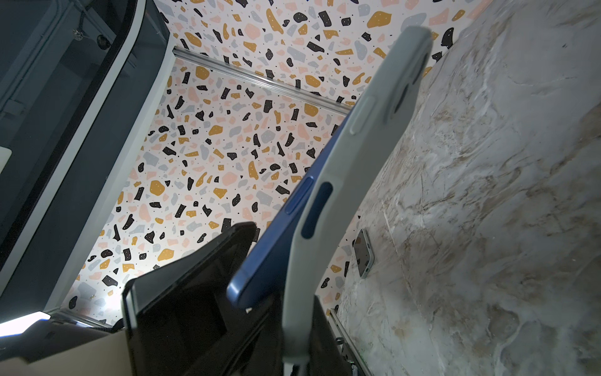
Between the blue phone seen at column 282, row 234 and the point at column 115, row 257, which is at greater depth? Answer in a sentence.

The point at column 115, row 257 sits farther back.

Find the distance between the point at column 497, row 315 and the camera. Answer in a sentence.

Its depth is about 9.0in.

Need depth of the point at column 231, row 218 from the camera. Tell me briefly.

Around 33.2in.

Estimate depth: the point at column 71, row 132. Tell me briefly.

Around 65.8in.

distance from the blue phone seen at column 282, row 234 to the point at column 231, row 218? Tell me briefly.

Around 31.8in, point to point.

